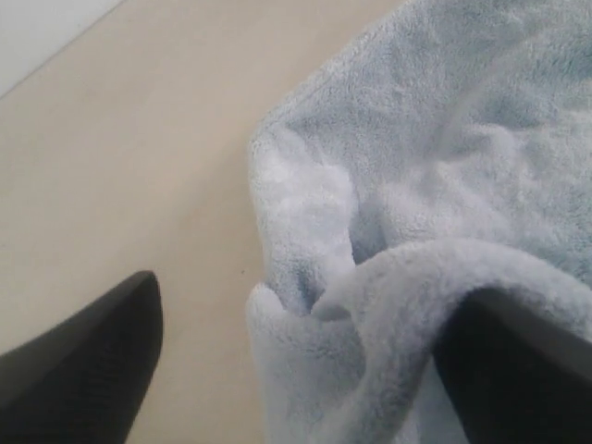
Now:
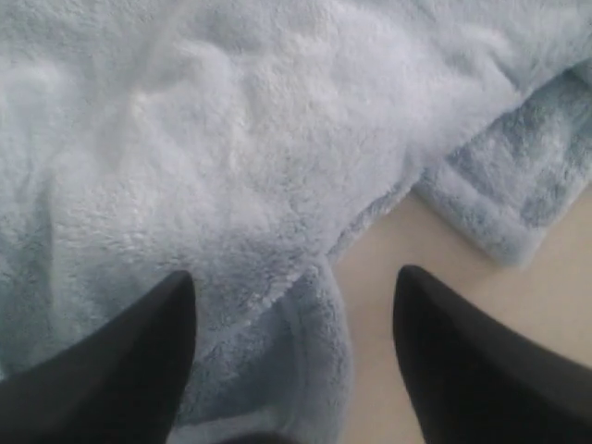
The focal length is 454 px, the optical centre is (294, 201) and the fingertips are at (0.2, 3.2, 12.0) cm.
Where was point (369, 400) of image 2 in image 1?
out of view
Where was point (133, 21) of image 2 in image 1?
[429, 109]
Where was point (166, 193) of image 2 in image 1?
[469, 218]
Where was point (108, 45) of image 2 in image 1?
[410, 127]
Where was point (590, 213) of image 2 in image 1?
out of view
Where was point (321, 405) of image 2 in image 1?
out of view
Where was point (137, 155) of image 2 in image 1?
[445, 199]
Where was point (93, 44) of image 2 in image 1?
[399, 127]
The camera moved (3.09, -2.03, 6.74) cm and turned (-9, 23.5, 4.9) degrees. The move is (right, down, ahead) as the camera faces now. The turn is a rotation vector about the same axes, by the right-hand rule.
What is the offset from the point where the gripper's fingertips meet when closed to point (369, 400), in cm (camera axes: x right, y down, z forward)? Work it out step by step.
Match in image 1: out of view, so can't triangulate
Depth by eye ≈ 19.0 cm
Right of the camera = (x - centre x) × depth / focal length = (369 - 294) × 19.0 / 454 = 3.1 cm
Down from the camera = (y - centre y) × depth / focal length = (400 - 201) × 19.0 / 454 = 8.3 cm
Offset = (right, down, depth) - fingertips = (3.1, 8.3, 19.0) - (0.2, 3.2, 12.0) = (2.9, 5.1, 7.0) cm
Between the fingers? no
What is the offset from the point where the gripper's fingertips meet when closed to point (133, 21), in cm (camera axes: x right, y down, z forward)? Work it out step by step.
Match in image 1: (429, 109)
Lens distortion: small
Without the rotation = (429, 109) rotated by (9, -23.5, -4.9) degrees = (229, 32)
Shift in x = 229 - 133 = 96 px
Pixels from centre = 229 - 294 = -65 px
Depth = (focal length × move right - pixels from centre × move ahead) / shift = (454 × 3.09 - (-65) × 6.74) / 96 = (1402.86 - (-438.1)) / 96 = 1840.96 / 96 = 19.2 cm
Right of the camera ≈ -6.7 cm
Down from the camera ≈ -7.5 cm
Offset = (right, down, depth) - fingertips = (-6.7, -7.5, 19.2) - (0.2, 3.2, 12.0) = (-6.9, -10.7, 7.2) cm
Between the fingers? no
